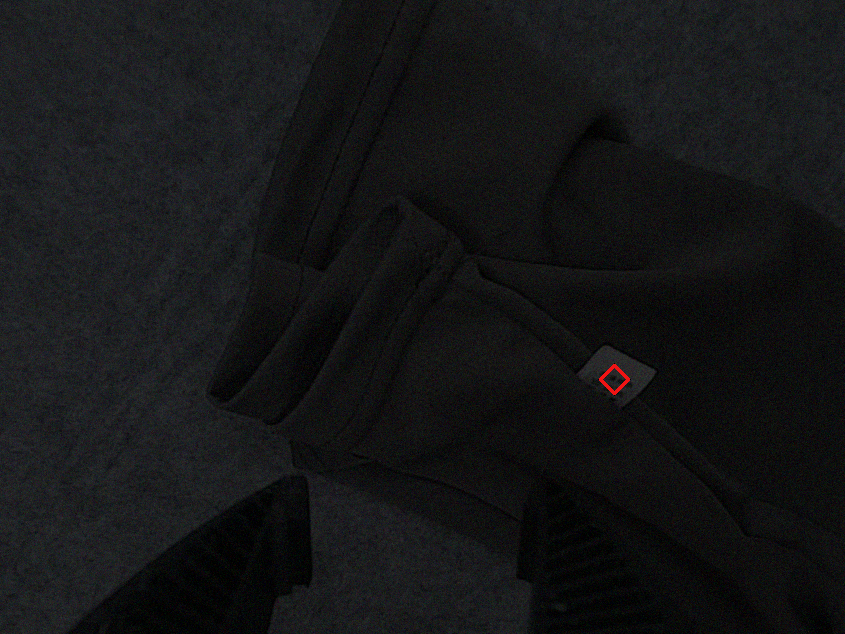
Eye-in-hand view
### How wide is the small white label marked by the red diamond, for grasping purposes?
11 mm.

